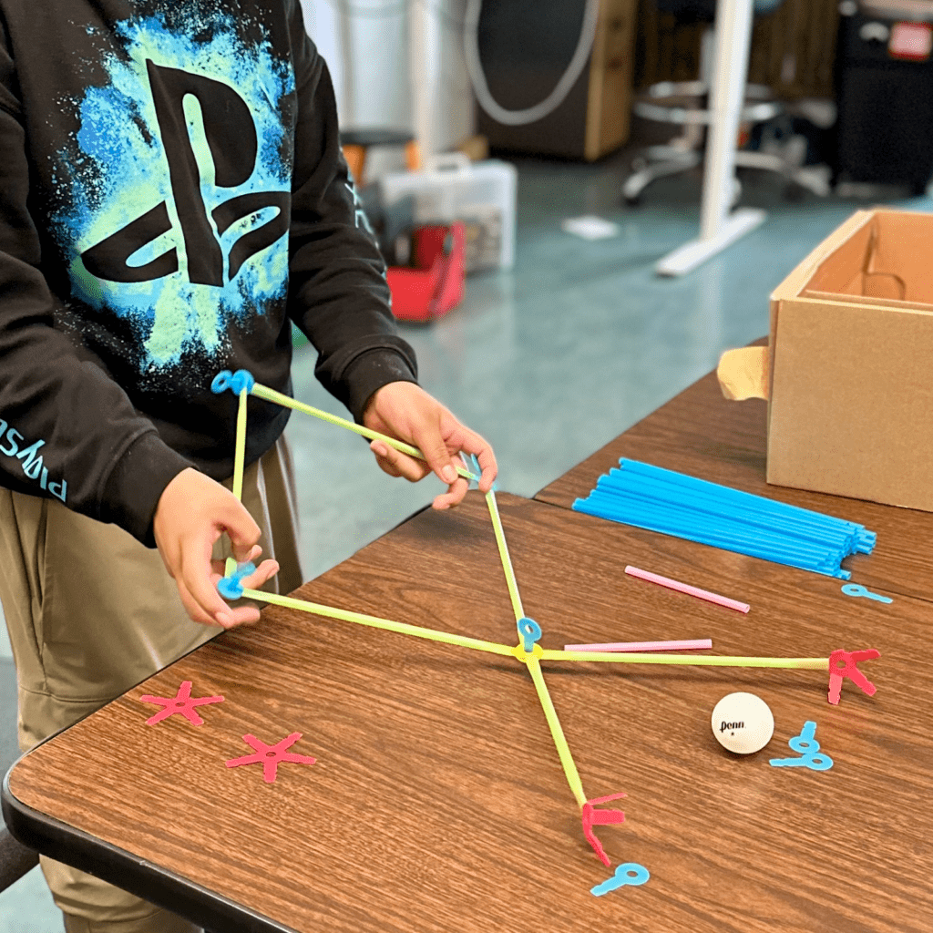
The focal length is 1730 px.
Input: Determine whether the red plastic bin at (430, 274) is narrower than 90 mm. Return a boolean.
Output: false
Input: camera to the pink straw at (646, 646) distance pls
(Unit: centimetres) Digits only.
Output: 119.1
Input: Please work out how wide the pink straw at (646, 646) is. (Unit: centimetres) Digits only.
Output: 0.5
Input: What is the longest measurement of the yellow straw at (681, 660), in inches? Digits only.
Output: 7.6
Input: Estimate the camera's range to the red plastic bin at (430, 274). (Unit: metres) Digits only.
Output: 3.592
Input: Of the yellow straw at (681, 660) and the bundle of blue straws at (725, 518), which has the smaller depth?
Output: yellow straw
